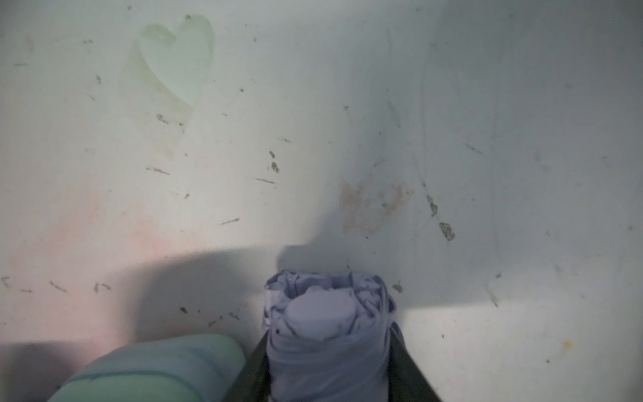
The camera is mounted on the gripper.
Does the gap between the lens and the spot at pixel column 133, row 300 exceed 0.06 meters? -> yes
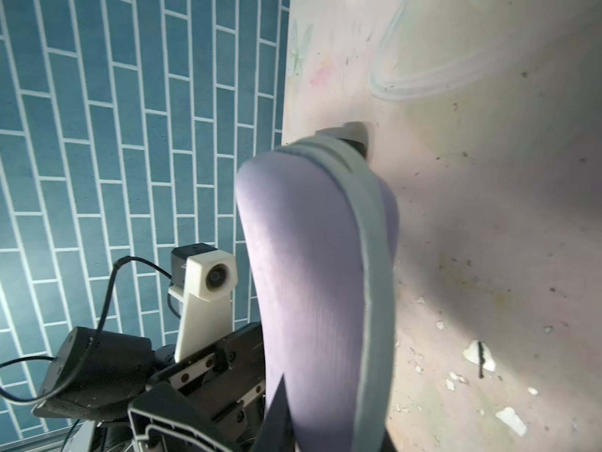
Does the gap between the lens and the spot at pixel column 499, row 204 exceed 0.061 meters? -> yes
